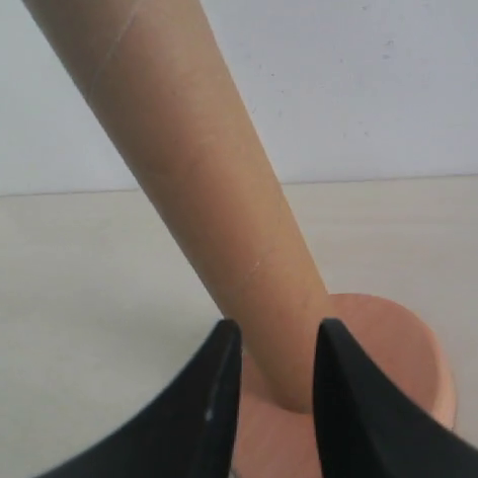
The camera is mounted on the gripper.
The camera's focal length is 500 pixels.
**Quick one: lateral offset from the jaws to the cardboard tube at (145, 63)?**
Just about 0.04 m to the left.

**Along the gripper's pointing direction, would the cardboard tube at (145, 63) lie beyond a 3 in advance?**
No.

